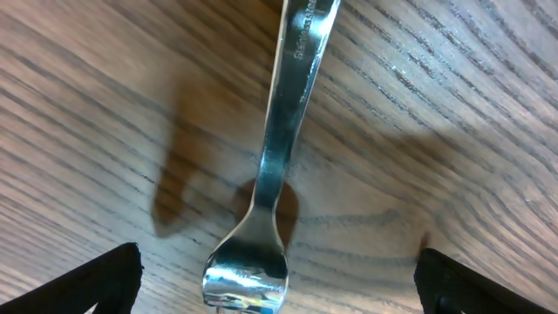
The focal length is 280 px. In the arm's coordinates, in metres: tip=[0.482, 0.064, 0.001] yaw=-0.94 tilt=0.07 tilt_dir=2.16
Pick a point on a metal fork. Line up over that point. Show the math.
Metal fork: pixel (278, 166)
Going straight down, the gripper lands at: (277, 258)
Offset right in the image ≈ 0.000 m
Offset up in the image ≈ 0.034 m
Image right, in the arm's axes = (cos(yaw), sin(yaw)) = (cos(-0.94), sin(-0.94)) = (0.590, -0.808)
Image up, in the arm's axes = (-sin(yaw), cos(yaw)) = (0.808, 0.590)
Move = offset right * image right + offset up * image up = 0.000 * (0.590, -0.808) + 0.034 * (0.808, 0.590) = (0.027, 0.020) m
Goal = tip + move = (0.482, 0.064) + (0.027, 0.020) = (0.509, 0.084) m
Distance to move = sqrt(0.027^2 + 0.020^2) = 0.034 m
Already lined up (within 0.02 m)? 0.034 >= 0.02, so no
